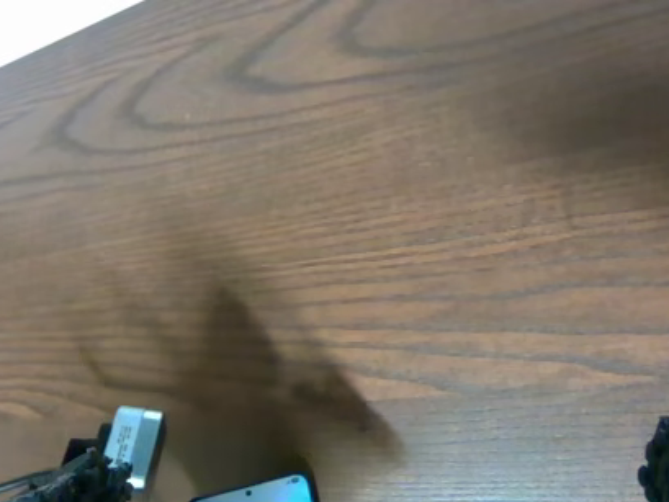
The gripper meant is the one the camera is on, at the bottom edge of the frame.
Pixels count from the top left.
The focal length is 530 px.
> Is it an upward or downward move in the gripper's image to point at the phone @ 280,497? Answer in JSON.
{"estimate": "down"}
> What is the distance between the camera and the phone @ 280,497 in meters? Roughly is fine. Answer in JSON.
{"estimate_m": 0.32}
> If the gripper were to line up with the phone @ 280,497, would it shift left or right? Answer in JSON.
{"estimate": "left"}
